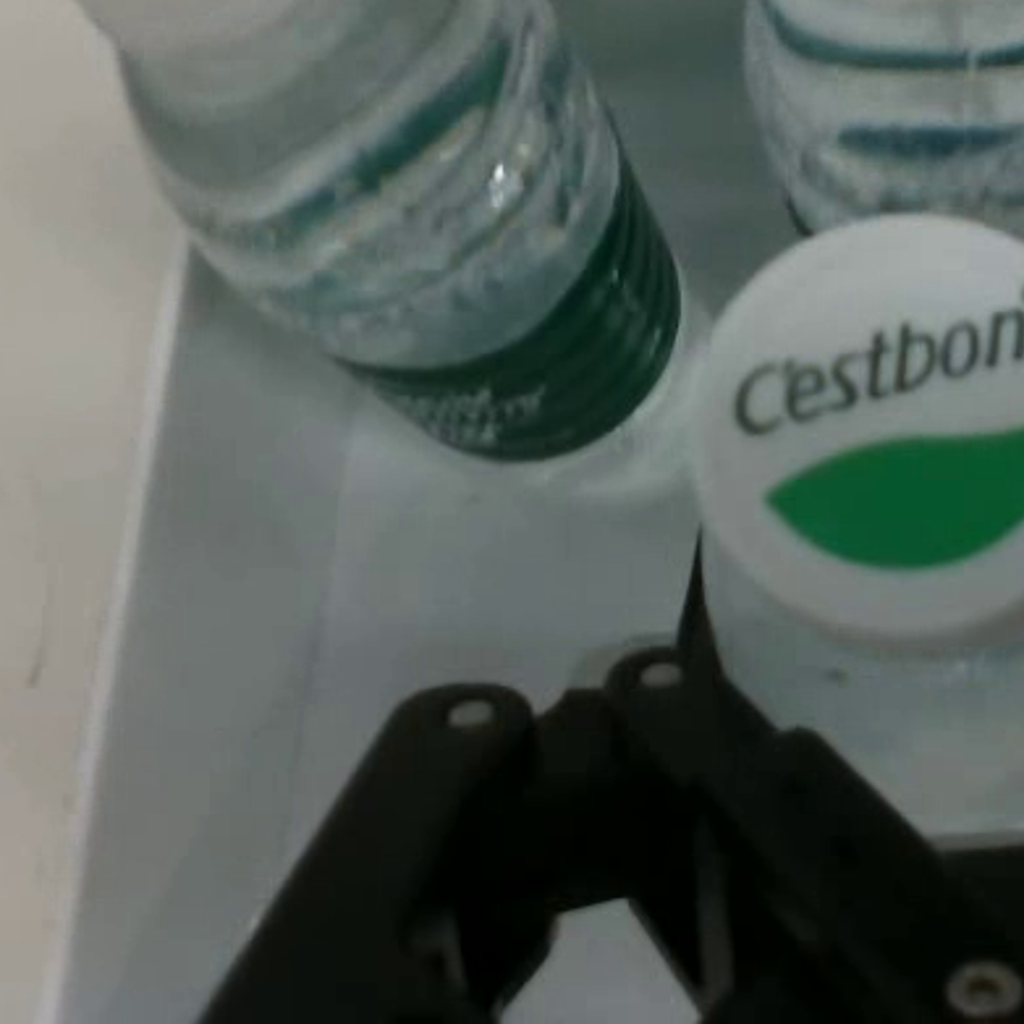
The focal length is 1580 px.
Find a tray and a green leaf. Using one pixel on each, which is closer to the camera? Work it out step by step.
Tray: pixel (320, 577), depth ≈ 32.6 cm
Green leaf: pixel (902, 501), depth ≈ 13.0 cm
Compare the depths: 13.0 < 32.6
Closer: green leaf
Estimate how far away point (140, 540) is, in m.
0.260
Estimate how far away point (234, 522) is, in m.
0.289
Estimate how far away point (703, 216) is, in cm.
33.7
